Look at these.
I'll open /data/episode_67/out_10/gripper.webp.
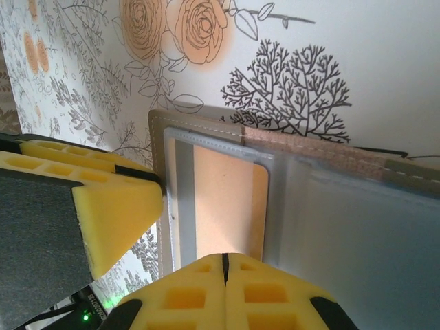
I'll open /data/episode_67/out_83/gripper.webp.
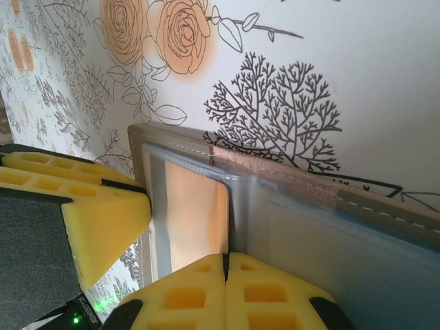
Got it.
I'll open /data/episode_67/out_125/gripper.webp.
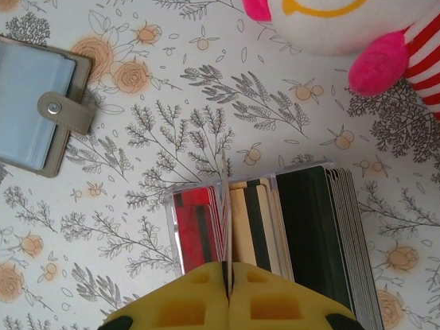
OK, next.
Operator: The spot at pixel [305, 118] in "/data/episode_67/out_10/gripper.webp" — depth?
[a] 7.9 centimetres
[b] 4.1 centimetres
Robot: a
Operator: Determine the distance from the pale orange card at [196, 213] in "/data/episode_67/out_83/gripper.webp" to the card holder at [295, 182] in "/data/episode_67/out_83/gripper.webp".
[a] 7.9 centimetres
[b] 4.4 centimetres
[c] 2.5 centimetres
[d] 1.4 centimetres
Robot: b
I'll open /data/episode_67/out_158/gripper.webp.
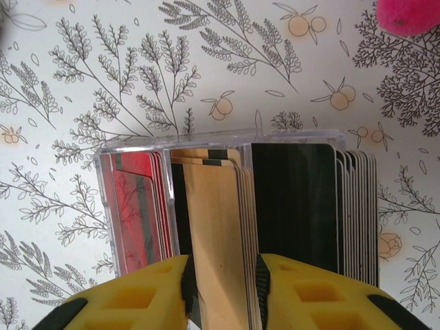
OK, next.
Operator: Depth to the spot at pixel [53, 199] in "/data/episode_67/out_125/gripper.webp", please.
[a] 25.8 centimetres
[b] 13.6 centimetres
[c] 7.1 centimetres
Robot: a
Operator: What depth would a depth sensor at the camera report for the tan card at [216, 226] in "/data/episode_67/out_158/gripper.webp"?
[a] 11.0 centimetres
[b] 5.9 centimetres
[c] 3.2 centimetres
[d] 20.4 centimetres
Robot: a
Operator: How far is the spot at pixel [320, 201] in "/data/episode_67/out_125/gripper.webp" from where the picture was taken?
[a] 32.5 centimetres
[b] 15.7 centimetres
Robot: b
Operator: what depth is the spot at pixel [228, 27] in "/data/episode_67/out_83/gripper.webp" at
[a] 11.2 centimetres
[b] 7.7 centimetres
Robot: b
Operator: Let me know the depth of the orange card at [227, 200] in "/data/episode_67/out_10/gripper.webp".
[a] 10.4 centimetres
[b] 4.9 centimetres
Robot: a
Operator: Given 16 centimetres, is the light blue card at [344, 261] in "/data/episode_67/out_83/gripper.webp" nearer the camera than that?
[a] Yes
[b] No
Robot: a
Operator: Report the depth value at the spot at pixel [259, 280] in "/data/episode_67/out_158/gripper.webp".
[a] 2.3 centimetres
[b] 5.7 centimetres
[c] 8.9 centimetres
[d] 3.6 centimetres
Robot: c
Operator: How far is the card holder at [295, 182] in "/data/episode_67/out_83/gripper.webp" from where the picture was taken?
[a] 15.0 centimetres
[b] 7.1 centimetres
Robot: b
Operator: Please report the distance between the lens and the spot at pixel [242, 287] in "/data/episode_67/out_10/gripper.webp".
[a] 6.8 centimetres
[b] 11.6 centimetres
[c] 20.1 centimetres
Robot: a
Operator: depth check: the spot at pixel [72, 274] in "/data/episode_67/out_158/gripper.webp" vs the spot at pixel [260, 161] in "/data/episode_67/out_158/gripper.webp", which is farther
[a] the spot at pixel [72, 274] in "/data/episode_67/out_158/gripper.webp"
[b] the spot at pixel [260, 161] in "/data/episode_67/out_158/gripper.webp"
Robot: a
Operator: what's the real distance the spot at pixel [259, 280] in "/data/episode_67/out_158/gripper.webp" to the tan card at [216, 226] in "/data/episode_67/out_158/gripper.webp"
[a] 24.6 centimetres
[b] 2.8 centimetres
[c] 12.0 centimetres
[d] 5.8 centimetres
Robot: b
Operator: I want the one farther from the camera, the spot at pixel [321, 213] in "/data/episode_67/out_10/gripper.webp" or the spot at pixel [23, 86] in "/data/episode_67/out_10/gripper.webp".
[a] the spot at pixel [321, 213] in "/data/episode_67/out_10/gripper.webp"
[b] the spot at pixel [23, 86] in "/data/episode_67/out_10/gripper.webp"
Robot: b
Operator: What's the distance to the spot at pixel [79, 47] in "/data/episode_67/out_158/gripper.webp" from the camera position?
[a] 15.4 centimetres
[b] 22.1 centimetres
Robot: a
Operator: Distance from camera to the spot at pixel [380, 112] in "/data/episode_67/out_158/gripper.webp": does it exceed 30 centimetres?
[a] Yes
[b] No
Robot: b
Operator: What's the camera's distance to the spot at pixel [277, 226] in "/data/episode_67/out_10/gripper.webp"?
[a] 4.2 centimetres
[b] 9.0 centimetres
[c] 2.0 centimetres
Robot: b
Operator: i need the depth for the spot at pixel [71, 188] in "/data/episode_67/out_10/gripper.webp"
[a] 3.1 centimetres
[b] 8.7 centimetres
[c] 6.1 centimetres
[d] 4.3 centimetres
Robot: b
